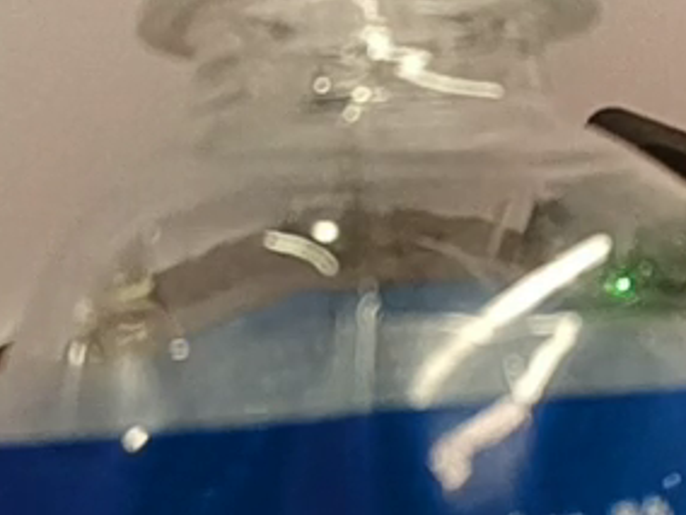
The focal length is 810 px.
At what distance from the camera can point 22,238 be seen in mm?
652

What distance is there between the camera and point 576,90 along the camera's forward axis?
2.506 ft

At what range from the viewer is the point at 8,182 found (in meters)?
0.629

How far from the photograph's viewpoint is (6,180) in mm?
627
